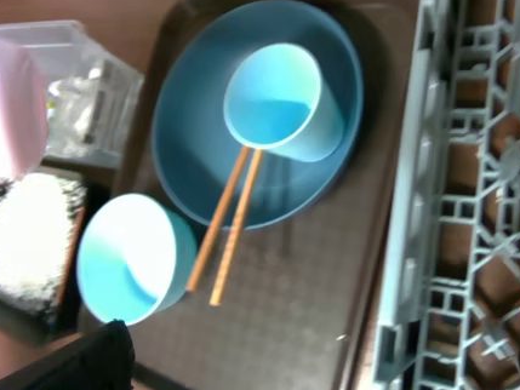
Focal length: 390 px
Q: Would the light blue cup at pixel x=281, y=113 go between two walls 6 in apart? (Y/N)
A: Y
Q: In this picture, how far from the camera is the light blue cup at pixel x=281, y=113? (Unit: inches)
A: 13.0 in
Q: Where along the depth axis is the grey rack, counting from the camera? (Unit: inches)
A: 11.9 in
